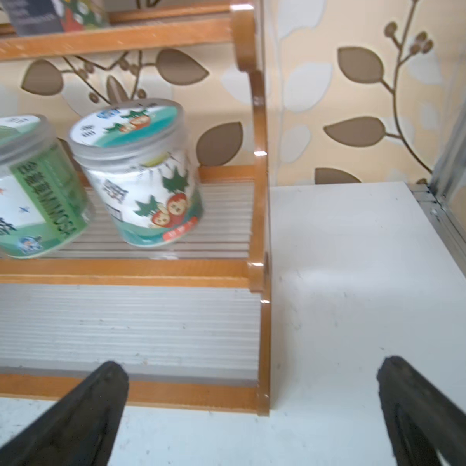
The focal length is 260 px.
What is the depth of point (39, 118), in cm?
20.9
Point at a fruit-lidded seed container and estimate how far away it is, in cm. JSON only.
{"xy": [128, 143], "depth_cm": 16.8}
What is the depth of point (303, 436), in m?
0.248
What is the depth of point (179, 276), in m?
0.192
